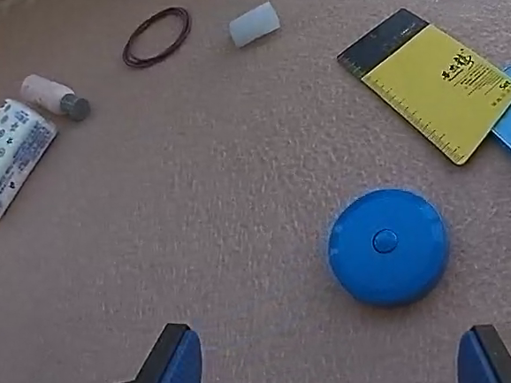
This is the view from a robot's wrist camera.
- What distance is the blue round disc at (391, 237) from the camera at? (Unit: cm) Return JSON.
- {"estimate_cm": 22.2}
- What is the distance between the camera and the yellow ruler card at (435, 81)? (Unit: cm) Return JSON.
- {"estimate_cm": 26.1}
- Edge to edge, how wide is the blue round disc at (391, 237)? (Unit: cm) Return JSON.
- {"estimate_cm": 5.0}
